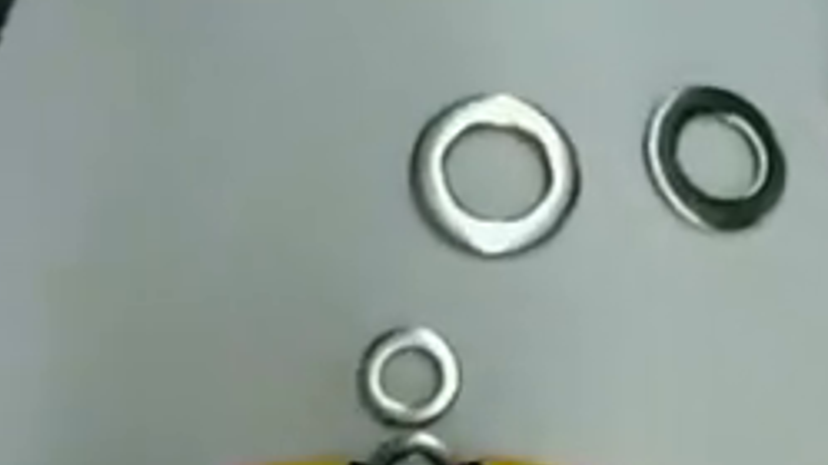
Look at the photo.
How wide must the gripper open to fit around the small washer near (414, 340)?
Maybe 1.9 cm.
